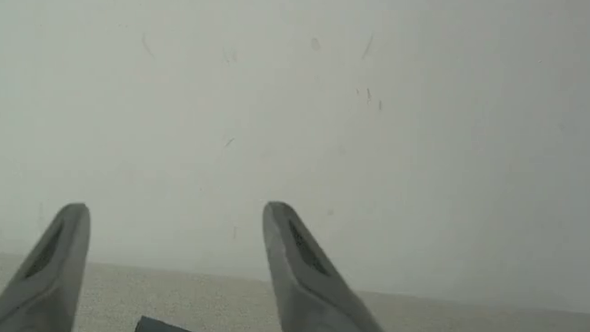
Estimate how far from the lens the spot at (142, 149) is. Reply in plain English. 21.1 inches or so.
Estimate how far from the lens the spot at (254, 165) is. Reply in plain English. 22.9 inches or so.
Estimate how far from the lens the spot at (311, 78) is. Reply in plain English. 21.8 inches or so.
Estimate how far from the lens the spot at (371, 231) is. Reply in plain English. 26.2 inches or so.
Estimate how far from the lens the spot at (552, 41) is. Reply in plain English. 23.8 inches or so.
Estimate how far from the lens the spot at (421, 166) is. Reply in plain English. 25.2 inches or so.
